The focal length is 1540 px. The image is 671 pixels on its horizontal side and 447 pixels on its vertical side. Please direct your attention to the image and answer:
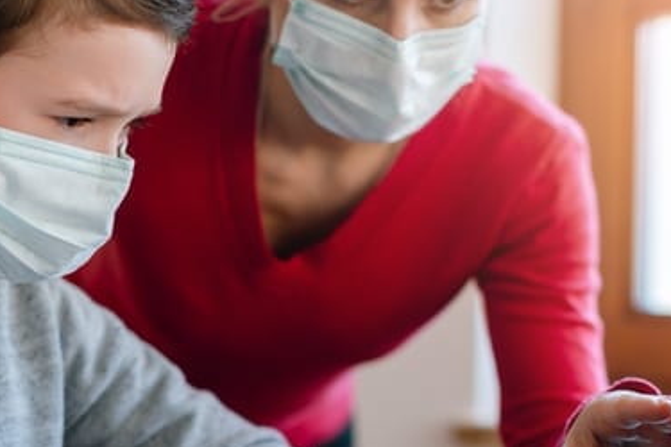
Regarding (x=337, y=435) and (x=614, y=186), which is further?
(x=614, y=186)

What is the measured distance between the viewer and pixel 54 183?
1.00 meters

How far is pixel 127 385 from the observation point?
1182mm

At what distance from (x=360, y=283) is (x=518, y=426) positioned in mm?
206

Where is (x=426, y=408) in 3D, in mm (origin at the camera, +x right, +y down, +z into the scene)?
(130, 264, 2187)

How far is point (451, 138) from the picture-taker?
1.44 meters

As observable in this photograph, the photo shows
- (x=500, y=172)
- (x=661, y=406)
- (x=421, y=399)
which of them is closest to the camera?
(x=661, y=406)

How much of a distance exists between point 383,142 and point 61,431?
41 centimetres

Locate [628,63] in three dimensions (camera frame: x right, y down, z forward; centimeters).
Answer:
(42, -23, 223)

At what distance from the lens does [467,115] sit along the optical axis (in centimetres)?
144

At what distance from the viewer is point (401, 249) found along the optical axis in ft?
4.71

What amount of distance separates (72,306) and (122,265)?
238 millimetres

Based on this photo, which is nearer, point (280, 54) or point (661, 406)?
point (661, 406)

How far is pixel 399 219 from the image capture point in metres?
1.43

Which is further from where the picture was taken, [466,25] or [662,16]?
[662,16]

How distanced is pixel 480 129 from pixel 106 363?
17.7 inches

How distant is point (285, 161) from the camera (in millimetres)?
1448

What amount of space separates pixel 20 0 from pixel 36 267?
183 millimetres

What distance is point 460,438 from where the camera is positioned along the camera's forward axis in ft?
7.10

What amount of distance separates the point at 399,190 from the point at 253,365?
0.73 feet

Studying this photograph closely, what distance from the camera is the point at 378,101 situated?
1.30 m

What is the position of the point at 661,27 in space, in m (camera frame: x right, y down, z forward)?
(0.47, -0.29, 2.26)

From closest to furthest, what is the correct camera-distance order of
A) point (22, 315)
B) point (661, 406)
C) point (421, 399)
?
point (661, 406), point (22, 315), point (421, 399)
